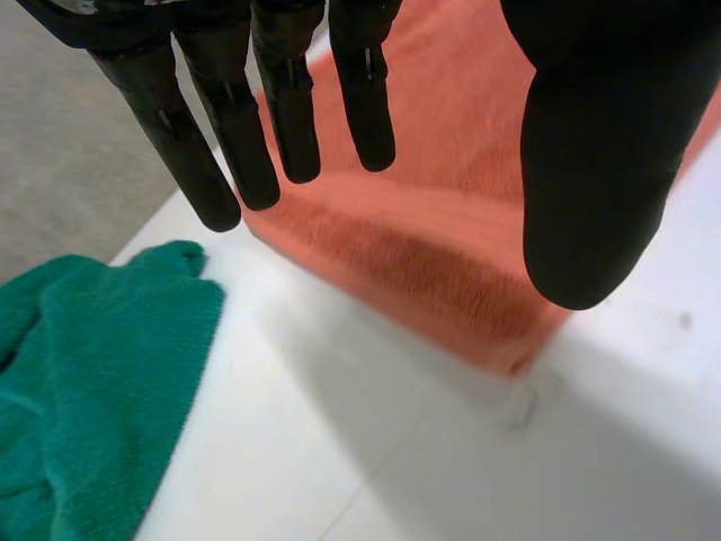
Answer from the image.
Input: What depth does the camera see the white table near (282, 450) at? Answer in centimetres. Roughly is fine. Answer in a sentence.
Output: Looking through the camera, the white table near (282, 450) is about 20 cm away.
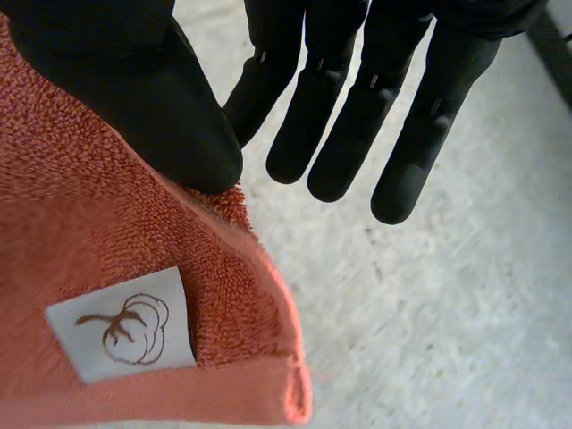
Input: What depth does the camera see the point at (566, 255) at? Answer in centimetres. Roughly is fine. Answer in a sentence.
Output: Looking through the camera, the point at (566, 255) is about 59 cm away.
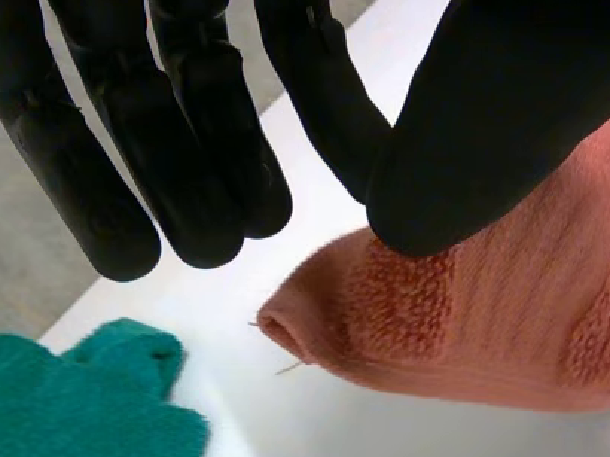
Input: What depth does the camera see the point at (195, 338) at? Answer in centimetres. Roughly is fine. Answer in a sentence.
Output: Looking through the camera, the point at (195, 338) is about 34 cm away.
